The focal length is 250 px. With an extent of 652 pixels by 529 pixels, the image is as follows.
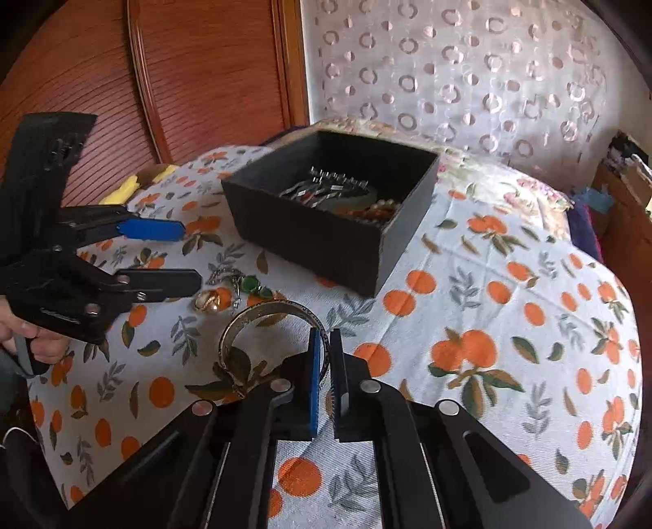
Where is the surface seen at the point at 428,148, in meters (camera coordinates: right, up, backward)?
(0.473, 0.574, -0.971)

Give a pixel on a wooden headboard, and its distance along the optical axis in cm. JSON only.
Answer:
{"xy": [203, 81], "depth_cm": 65.1}

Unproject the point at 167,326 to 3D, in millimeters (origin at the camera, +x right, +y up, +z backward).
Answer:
(-111, -36, -150)

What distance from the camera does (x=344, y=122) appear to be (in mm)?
1152

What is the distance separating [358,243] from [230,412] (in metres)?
0.097

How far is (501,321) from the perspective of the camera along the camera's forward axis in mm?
135

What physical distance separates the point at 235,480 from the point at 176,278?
0.114 m

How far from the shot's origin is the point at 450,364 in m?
0.122

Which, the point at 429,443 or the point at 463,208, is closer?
the point at 429,443

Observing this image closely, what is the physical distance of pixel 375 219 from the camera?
0.568ft

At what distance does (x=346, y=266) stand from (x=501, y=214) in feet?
0.630

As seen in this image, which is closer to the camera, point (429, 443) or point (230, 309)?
point (429, 443)

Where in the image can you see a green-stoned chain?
(252, 285)

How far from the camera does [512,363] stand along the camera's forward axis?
11.5 cm

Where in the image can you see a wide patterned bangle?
[260, 311]

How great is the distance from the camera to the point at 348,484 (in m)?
0.086

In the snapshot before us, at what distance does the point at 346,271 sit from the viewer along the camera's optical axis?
150 mm

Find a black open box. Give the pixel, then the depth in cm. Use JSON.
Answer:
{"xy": [309, 240], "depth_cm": 15.0}

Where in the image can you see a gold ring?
(208, 301)

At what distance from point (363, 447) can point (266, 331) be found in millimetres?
86

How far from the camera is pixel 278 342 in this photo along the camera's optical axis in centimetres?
14.1
